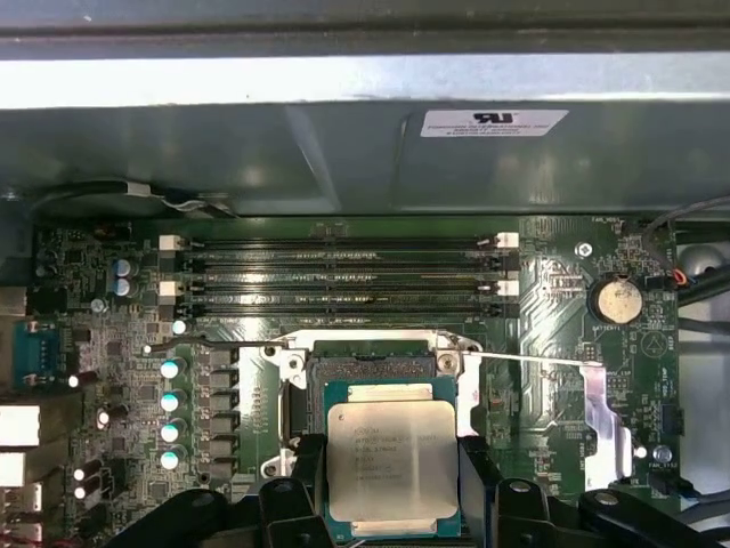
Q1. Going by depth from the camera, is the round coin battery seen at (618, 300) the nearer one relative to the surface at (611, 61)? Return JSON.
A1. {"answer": false}

